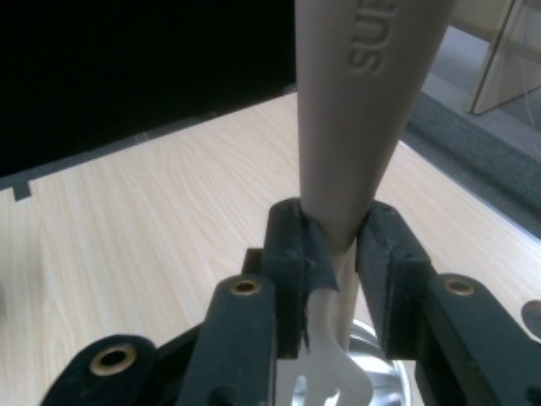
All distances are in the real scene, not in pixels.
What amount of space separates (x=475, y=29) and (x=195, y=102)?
1533 millimetres

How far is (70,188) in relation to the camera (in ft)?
1.838

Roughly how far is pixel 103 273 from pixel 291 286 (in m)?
0.435

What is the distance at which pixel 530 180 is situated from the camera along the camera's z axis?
4.959ft

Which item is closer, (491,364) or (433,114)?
(491,364)

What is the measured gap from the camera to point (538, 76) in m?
1.899

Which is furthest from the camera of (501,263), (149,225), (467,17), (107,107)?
(467,17)

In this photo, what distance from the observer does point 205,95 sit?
0.823m

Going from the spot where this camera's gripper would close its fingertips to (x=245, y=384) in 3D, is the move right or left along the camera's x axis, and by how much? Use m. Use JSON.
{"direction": "left", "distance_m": 0.020}

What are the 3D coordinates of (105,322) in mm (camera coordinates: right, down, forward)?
(-178, 129, 409)

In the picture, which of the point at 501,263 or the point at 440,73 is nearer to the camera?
the point at 501,263

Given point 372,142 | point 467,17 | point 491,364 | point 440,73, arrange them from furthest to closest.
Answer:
1. point 440,73
2. point 467,17
3. point 372,142
4. point 491,364

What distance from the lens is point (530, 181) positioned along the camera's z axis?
1.506m

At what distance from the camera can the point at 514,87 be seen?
6.038 feet

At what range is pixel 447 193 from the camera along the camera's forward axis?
1.681 ft

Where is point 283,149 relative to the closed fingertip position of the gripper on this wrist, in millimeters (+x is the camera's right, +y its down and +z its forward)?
(5, -93, 488)

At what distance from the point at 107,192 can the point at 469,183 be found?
1.465 meters

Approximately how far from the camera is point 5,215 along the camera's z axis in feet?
1.738

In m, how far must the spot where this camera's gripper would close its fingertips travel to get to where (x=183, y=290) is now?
0.351

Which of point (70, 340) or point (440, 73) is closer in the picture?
point (70, 340)

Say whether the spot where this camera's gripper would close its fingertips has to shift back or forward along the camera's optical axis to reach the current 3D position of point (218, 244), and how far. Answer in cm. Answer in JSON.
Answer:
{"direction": "forward", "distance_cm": 36.1}

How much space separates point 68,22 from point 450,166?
4.958 ft

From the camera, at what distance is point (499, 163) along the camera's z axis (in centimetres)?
159.4

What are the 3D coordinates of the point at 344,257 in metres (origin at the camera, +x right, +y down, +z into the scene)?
(0.021, 0.016, 0.103)

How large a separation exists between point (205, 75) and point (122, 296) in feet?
1.742

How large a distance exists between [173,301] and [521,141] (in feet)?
6.177

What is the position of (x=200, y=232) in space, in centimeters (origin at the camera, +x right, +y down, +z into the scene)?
(-9.1, 3.9, 48.8)
